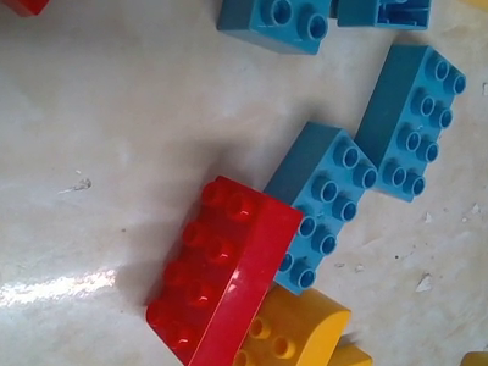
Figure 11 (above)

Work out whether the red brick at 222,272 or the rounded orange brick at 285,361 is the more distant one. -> rounded orange brick
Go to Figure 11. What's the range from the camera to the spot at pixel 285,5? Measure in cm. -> 16
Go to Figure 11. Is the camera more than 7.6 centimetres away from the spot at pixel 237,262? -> yes
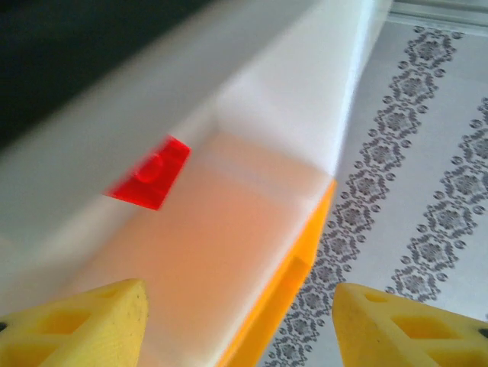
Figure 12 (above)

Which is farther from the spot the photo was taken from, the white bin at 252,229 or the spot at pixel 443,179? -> spot at pixel 443,179
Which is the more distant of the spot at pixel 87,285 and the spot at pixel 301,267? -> spot at pixel 301,267
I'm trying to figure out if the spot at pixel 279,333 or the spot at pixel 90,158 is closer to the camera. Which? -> spot at pixel 90,158
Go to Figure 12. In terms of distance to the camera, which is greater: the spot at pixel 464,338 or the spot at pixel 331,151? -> spot at pixel 331,151
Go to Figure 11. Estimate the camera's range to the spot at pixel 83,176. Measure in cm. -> 15
